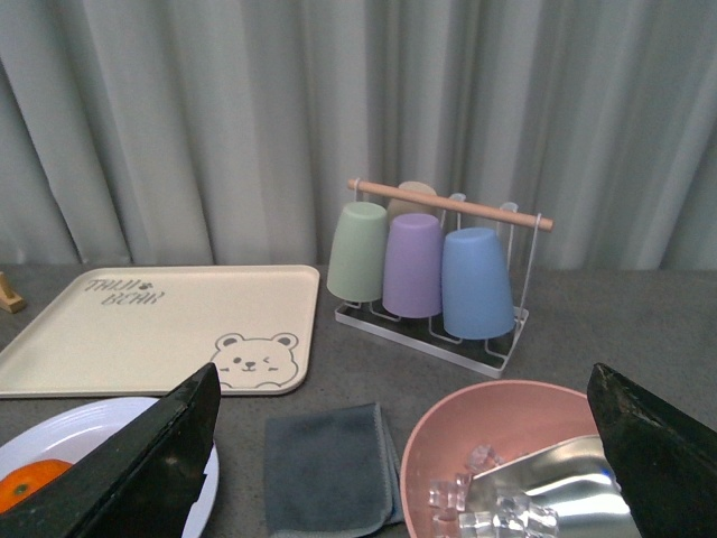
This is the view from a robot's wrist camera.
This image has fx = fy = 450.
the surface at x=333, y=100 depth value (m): 0.634
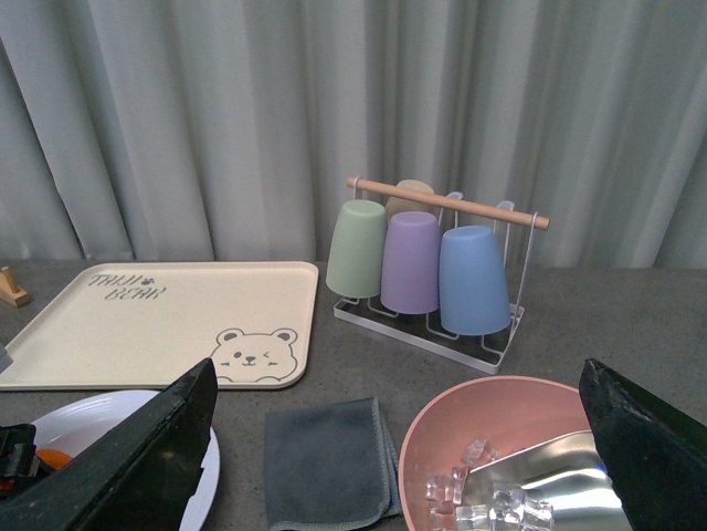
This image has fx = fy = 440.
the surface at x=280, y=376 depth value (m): 0.511
